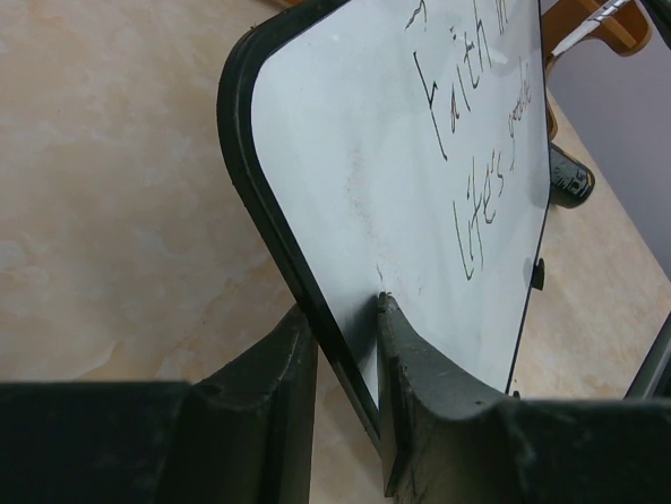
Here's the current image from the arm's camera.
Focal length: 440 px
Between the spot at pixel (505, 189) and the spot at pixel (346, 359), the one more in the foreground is the spot at pixel (346, 359).
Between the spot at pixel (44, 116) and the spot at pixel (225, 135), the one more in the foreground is the spot at pixel (225, 135).
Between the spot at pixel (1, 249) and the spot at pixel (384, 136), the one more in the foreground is the spot at pixel (384, 136).
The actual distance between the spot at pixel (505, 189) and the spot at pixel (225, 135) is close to 25 centimetres.
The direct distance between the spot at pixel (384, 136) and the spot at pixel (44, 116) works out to 21 centimetres.
